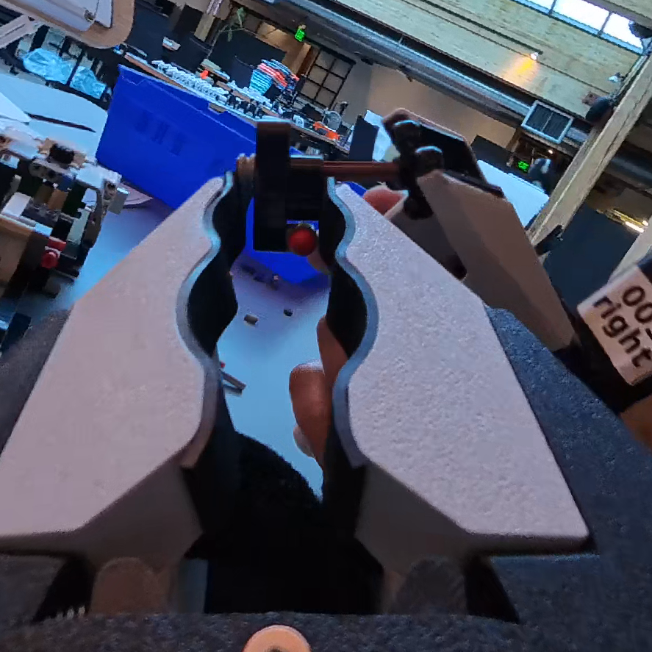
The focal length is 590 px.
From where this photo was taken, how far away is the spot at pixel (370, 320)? about 0.096 meters
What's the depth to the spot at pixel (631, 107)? about 4.938 meters
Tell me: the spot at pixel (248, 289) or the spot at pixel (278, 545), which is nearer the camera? the spot at pixel (278, 545)
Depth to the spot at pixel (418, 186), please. about 0.132 meters
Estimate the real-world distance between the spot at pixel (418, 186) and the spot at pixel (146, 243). about 0.061 meters
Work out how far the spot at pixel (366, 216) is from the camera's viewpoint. about 0.120 meters
